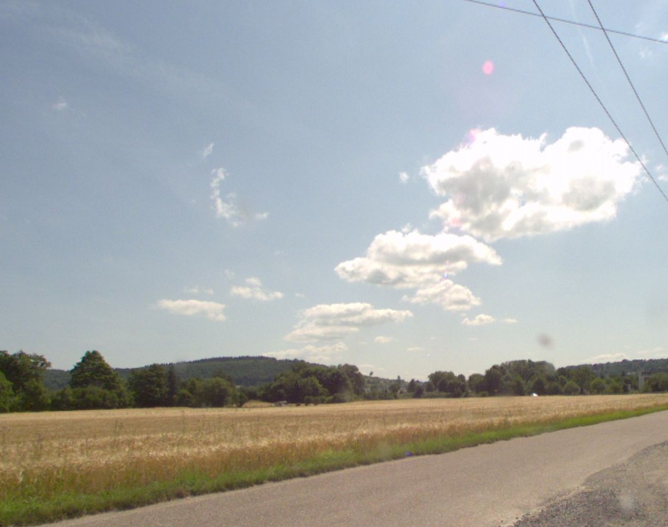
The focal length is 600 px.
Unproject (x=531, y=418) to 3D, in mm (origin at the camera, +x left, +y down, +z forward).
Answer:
(-8391, 6337, 23750)

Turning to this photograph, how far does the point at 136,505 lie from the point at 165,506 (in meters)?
0.36

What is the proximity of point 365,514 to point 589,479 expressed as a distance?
4.49 metres

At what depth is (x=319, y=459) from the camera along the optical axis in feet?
37.2

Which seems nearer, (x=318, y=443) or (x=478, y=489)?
(x=478, y=489)

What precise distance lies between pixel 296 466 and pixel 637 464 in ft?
21.5

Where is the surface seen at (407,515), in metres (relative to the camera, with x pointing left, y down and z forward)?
(-0.88, 2.98, 6.73)

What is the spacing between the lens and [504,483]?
8.81 m

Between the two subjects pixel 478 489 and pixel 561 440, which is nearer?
pixel 478 489

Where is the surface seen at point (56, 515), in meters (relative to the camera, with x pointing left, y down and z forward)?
(3.29, 2.98, 7.20)

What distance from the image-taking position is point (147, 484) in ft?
32.5

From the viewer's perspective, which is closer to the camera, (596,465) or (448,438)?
(596,465)

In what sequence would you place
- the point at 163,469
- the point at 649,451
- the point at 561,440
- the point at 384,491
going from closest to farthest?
the point at 384,491, the point at 163,469, the point at 649,451, the point at 561,440

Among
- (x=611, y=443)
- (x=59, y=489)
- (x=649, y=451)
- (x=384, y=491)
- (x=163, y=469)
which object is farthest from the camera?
(x=611, y=443)

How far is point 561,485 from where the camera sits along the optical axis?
28.1 feet

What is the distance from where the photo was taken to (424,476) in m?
9.77

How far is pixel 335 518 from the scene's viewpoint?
6.59m

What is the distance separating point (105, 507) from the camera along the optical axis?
7.67 metres

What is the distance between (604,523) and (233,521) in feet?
13.8

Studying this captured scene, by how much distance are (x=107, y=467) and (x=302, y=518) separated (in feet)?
14.1

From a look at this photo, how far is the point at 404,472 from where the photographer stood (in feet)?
33.9

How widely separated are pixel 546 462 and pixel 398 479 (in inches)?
143

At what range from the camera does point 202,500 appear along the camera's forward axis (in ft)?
27.2
